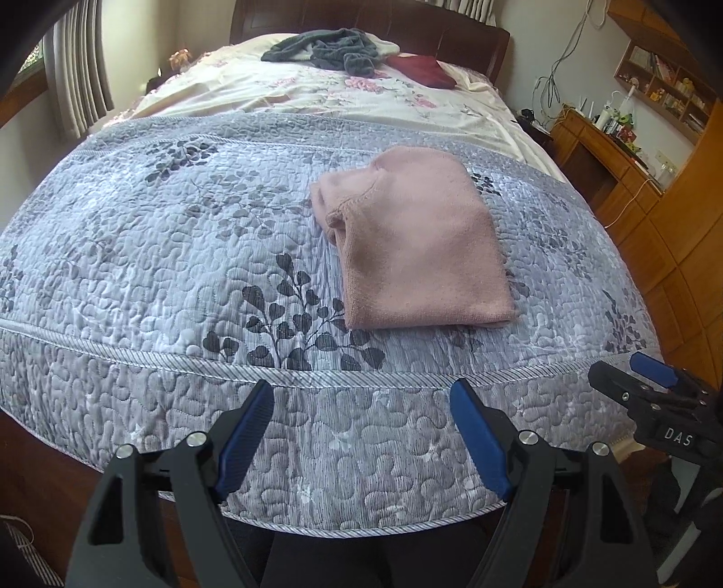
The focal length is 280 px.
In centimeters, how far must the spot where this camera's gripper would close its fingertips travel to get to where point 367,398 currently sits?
14.0

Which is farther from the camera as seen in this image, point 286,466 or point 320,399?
point 320,399

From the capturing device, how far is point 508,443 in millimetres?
74

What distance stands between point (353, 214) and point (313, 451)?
24.4 cm

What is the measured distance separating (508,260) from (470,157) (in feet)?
1.19

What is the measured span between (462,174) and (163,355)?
0.44 m

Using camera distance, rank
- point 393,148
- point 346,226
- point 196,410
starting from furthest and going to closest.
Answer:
1. point 393,148
2. point 346,226
3. point 196,410

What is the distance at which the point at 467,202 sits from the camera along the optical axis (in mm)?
320

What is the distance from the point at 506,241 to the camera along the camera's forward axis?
410 mm

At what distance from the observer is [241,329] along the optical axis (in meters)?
0.27

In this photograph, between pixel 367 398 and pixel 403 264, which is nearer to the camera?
pixel 367 398

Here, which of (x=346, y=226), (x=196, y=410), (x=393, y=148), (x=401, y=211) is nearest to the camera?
(x=196, y=410)

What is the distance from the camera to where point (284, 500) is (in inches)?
7.93

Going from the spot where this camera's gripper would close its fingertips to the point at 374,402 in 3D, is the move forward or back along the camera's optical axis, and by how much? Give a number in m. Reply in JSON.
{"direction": "forward", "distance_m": 0.129}

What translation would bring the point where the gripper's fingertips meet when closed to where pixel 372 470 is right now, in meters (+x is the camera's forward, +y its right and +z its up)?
(0.094, 0.010, -0.114)

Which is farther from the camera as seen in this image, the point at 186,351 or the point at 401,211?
the point at 401,211

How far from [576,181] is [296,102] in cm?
221.3

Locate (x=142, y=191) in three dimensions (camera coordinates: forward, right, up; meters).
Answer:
(0.335, -0.380, 0.202)

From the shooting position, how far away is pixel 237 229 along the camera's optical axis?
332 millimetres

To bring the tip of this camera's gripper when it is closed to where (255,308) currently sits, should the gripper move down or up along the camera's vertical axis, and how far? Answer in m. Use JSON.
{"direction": "up", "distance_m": 0.034}

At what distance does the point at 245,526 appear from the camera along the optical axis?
184 mm

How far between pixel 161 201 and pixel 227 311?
0.26 m

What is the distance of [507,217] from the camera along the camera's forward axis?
450mm

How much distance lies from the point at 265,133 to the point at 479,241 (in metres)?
0.52

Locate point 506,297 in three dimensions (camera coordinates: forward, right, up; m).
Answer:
(0.299, 0.173, 0.012)

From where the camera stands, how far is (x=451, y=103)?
84.9 centimetres

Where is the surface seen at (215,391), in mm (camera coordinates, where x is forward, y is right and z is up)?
(232, -140, -80)
